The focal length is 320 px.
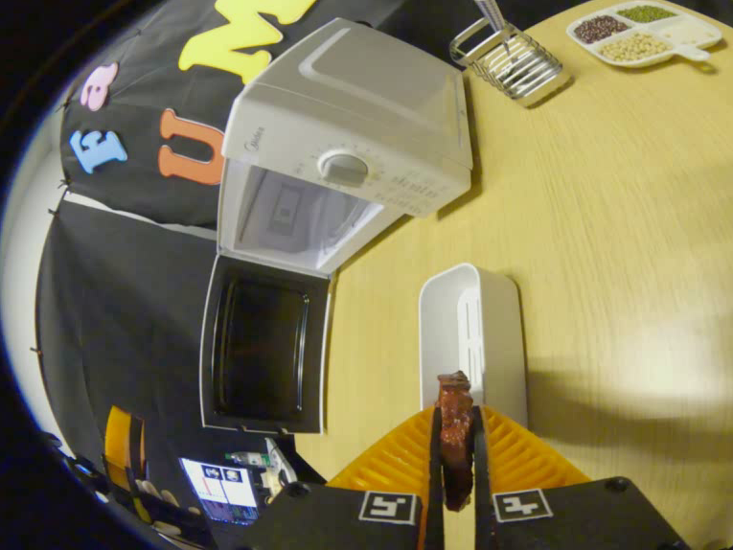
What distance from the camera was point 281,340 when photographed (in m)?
0.541

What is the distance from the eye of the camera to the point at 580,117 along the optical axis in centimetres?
18.3

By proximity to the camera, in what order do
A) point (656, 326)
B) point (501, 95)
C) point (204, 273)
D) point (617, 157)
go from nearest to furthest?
point (656, 326) < point (617, 157) < point (501, 95) < point (204, 273)

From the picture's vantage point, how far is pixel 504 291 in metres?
0.191

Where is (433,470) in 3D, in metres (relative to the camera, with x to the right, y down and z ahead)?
(0.017, 0.073, 0.080)

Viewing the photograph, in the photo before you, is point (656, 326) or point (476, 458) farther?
point (656, 326)

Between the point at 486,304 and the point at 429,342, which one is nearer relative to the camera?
the point at 486,304

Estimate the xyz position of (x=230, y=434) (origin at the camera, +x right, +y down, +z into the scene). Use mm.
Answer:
(-654, 748, 1071)

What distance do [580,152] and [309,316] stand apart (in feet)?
1.677

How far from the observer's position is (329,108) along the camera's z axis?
20.5 cm

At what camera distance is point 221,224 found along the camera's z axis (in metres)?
0.434

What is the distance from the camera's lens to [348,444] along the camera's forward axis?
0.422 metres

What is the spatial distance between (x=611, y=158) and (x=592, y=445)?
22.7 cm

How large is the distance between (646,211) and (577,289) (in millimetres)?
78

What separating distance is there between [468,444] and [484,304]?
105 millimetres

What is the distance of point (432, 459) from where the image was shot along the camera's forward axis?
8.8 cm

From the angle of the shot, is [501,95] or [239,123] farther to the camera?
[501,95]

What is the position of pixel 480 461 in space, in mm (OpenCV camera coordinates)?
(34, 73, 81)

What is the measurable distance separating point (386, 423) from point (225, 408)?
0.315m

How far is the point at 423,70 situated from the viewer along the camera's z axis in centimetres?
29.8

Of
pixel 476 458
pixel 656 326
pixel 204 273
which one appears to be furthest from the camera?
pixel 204 273

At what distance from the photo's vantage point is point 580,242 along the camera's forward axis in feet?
0.555

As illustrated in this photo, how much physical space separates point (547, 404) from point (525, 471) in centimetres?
11.8
